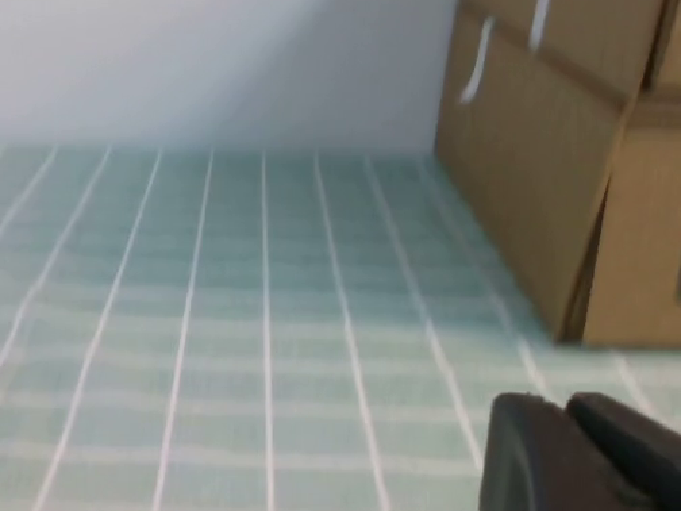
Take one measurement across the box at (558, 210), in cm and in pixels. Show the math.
Physical size ~ 18.2 cm
Edges: (558, 38), (558, 339)
Size in the image = 339 - 38 = 301 px
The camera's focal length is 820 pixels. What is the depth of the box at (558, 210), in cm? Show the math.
Depth = focal length * physical size / size in the image = 820 * 18.2 / 301 = 49.6 cm
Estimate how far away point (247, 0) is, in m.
0.694
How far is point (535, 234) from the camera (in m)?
0.494
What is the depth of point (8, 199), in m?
0.610
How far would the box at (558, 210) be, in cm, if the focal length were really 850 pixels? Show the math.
Depth = focal length * physical size / size in the image = 850 * 18.2 / 301 = 51.4 cm
